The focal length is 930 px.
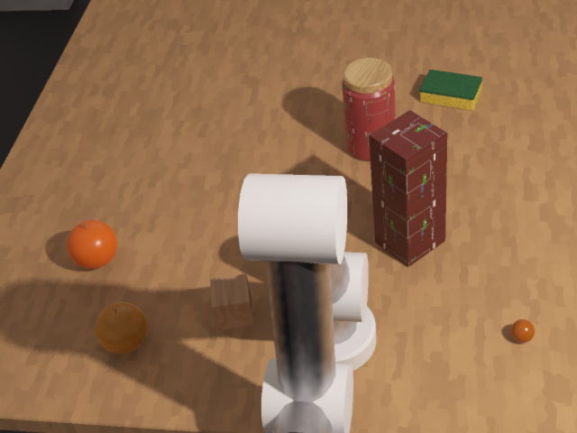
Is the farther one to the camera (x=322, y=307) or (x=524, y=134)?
(x=524, y=134)

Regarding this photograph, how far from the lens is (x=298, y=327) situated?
91.4cm

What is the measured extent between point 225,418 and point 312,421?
0.180m

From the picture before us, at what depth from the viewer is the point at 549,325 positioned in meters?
1.157

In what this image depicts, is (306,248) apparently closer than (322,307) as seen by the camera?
Yes

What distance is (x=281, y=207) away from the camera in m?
0.833

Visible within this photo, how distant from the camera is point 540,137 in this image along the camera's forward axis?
140.9 centimetres

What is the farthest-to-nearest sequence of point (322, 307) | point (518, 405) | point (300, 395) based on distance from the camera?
point (518, 405) > point (300, 395) > point (322, 307)

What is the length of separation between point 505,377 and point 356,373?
0.583 ft

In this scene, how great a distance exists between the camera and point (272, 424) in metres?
0.998

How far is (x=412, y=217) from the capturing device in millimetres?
1192

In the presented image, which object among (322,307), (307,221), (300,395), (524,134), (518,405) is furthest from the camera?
(524,134)

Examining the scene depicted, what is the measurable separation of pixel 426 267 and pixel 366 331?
160 millimetres

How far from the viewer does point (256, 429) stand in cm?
109.4

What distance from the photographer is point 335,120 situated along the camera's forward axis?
1.491m

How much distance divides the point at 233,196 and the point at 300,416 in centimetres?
49.4

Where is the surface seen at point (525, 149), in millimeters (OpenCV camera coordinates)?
(355, -101, 1394)

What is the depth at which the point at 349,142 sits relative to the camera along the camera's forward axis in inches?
55.35

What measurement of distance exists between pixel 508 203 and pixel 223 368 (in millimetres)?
472

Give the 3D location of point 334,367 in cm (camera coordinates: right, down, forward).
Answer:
(4.8, 15.9, 98.0)

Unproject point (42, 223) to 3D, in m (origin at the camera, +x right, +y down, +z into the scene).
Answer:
(-0.368, 0.010, 1.390)

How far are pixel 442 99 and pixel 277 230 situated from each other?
0.721 meters
